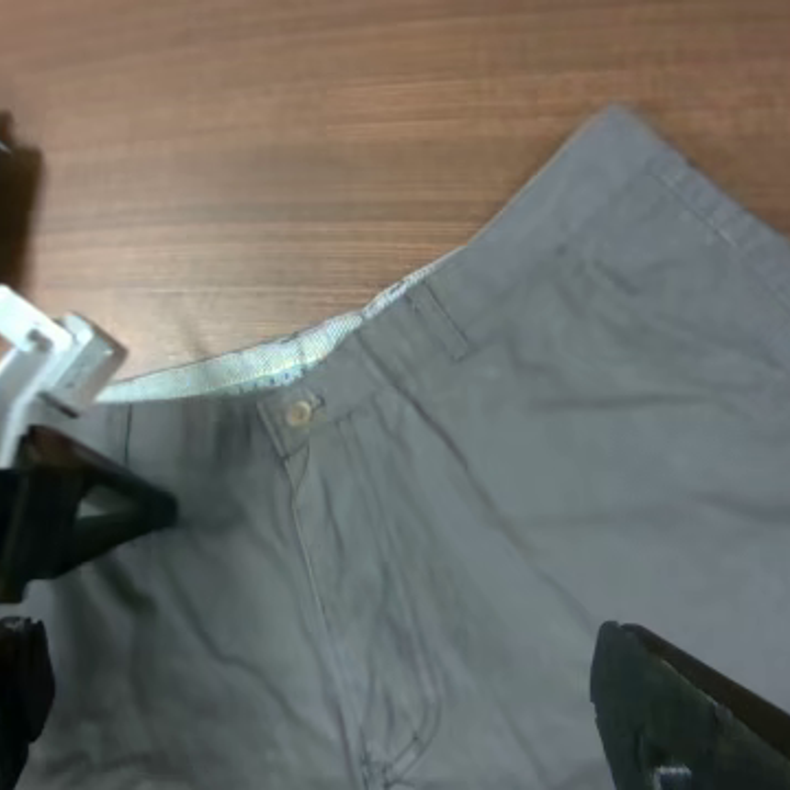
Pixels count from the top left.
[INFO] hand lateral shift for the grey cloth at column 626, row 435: 14 centimeters to the right
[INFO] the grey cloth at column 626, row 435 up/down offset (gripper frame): 9 centimeters down
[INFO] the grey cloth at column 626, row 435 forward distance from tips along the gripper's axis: 23 centimeters
